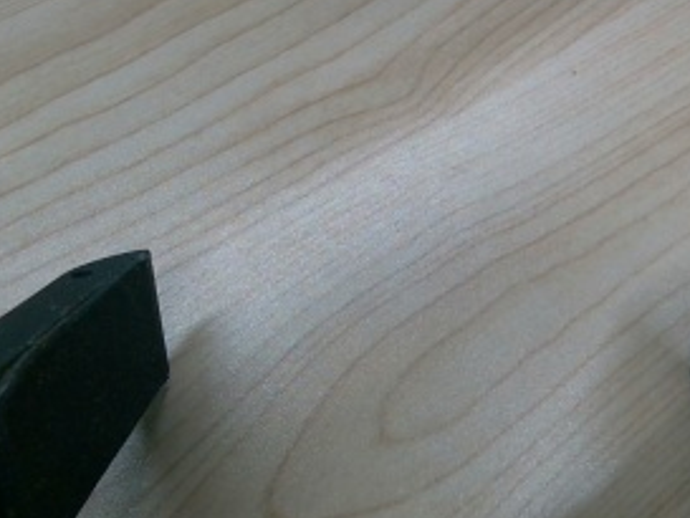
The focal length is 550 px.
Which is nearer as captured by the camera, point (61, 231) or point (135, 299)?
point (135, 299)

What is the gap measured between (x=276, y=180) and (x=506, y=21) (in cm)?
6.8

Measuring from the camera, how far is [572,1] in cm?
13.0

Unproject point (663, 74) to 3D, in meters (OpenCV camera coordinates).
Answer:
(0.072, -0.042, 0.119)

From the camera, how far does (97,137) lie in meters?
0.12

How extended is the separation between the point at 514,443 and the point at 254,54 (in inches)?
3.93

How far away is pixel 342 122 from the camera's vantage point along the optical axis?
11.9 cm

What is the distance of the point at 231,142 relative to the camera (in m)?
0.12

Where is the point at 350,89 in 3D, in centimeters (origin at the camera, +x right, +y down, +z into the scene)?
(0.1, -3.7, 12.2)

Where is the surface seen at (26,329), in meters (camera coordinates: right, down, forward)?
(-0.036, 0.008, 0.064)

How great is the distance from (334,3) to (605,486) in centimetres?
11.8

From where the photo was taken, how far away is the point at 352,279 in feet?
0.34

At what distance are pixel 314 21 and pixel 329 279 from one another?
0.07 m

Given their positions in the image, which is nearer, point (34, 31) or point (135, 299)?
point (135, 299)

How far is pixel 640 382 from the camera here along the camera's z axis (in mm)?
91

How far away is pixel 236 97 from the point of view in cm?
12.3

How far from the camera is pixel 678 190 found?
0.11 meters

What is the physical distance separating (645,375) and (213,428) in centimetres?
7.5

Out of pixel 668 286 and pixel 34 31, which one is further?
pixel 34 31

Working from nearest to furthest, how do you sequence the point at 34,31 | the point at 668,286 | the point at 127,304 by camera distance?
the point at 127,304, the point at 668,286, the point at 34,31

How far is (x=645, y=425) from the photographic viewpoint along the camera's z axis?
0.290 ft

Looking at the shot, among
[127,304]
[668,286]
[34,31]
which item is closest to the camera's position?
[127,304]
